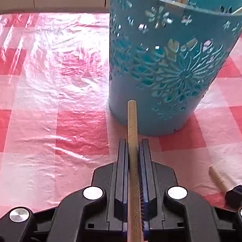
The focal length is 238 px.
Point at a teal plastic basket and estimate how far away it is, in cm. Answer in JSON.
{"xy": [169, 67], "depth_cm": 17.6}
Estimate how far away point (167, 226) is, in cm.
6.5
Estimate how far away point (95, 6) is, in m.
1.18
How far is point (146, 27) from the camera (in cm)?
15.9
